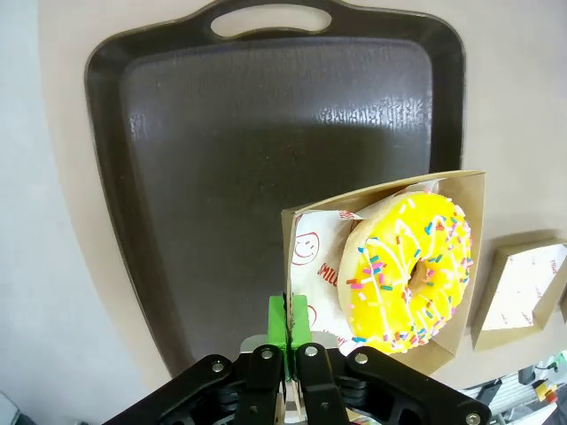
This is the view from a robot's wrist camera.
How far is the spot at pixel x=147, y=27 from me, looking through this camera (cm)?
18.9
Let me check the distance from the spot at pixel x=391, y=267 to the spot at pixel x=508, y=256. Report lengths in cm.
22.1
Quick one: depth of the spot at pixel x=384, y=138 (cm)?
24.3
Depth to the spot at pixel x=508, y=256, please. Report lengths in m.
0.272
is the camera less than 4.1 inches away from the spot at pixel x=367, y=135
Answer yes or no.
No
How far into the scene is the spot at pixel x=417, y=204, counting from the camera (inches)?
5.8
